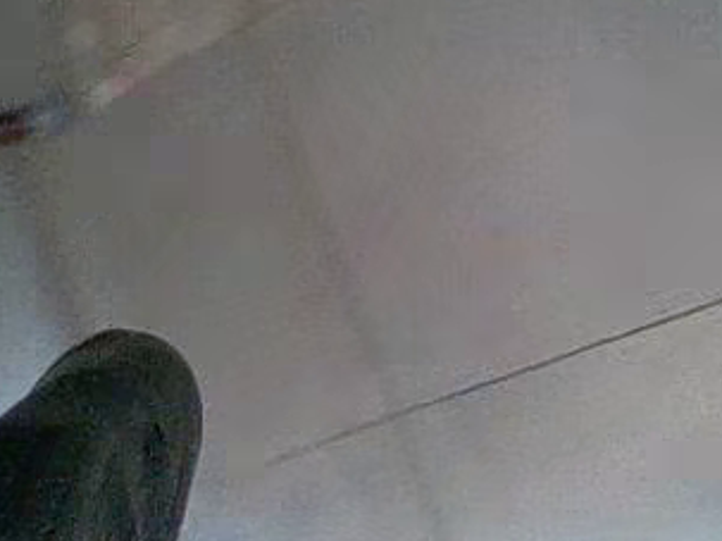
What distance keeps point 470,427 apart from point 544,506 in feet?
0.247

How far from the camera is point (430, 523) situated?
2.284 ft

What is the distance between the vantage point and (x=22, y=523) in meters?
0.067

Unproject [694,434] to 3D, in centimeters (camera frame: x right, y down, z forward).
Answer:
(22.2, 10.9, 62.8)

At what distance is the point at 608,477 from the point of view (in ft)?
2.131

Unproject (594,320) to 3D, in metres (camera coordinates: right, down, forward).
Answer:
(0.158, 0.034, 0.645)

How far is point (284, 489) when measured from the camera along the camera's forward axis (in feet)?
2.397

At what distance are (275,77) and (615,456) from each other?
36.2cm

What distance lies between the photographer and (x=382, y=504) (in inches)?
27.83

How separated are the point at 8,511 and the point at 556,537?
0.642 m

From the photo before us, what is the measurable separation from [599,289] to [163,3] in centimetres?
39.5

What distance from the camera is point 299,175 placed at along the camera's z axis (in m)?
0.715

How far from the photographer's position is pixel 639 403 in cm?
63.9

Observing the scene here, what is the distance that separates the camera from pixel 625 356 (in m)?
0.640

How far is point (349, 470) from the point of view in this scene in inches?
28.08

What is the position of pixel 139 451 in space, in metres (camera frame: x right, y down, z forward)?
(-0.019, 0.016, 0.084)
